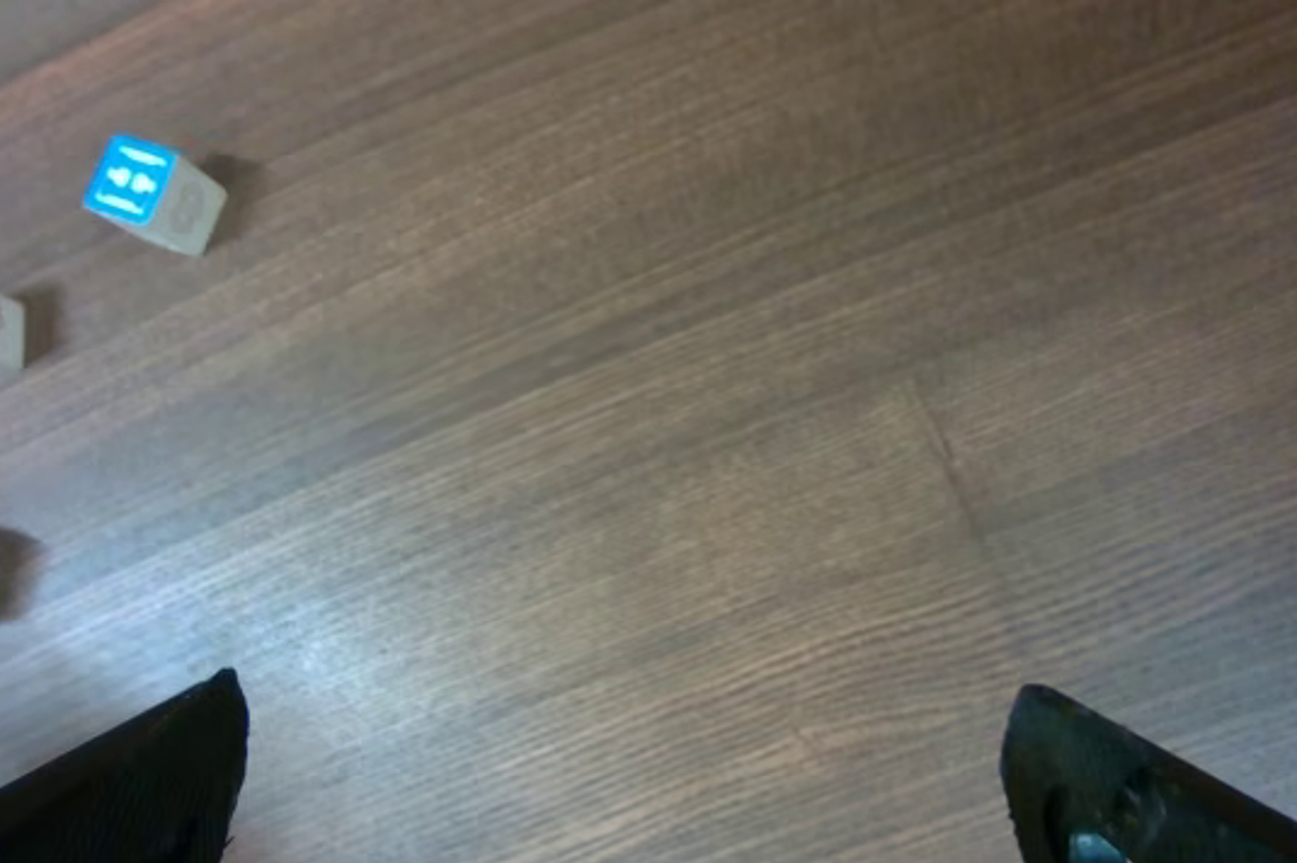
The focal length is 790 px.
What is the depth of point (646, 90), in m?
0.30
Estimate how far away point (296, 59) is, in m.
0.33
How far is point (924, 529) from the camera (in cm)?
25.1
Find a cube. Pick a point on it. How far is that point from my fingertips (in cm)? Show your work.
Where the fingertips would meet: at (623, 722), depth ≈ 9.5 cm
Cube: at (156, 195), depth ≈ 28.5 cm
Ahead = object depth − fingertip depth = 28.5 − 9.5 = 19.0 cm
Right of the fingertips ≈ -17.1 cm
Down from the fingertips ≈ -12.2 cm
Total distance = √(ahead² + right² + down²) = √(19.0² + (-17.1)² + (-12.2)²) = 28.3 cm
